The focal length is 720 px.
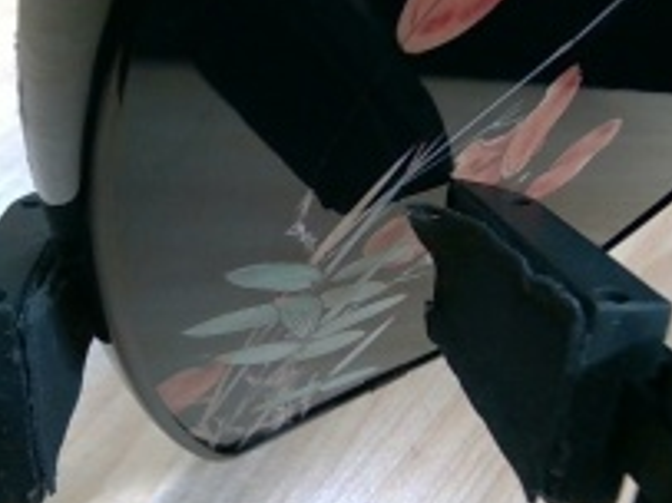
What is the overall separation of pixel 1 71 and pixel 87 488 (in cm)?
12.0

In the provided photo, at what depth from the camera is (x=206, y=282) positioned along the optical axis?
0.08 metres

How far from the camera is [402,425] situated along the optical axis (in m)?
0.20

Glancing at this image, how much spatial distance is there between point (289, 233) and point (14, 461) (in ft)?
0.13

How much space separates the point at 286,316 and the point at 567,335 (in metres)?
0.04

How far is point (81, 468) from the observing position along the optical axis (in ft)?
0.49

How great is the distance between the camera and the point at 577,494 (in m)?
0.09

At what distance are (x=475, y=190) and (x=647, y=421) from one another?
0.120 feet

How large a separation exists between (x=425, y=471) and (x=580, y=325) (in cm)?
12.3

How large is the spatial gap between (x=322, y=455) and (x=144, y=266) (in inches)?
4.59

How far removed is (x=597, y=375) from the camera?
0.08 m

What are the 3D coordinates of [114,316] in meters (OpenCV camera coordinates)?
(-0.025, 0.007, 0.079)

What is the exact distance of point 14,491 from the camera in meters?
0.08

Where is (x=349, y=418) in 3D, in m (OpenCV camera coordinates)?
(0.003, 0.043, 0.189)

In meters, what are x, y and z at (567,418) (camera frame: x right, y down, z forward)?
(0.024, 0.018, 0.082)

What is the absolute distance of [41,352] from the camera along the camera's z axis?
2.97 inches

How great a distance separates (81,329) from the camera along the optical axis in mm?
88

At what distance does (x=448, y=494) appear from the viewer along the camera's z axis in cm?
19.1
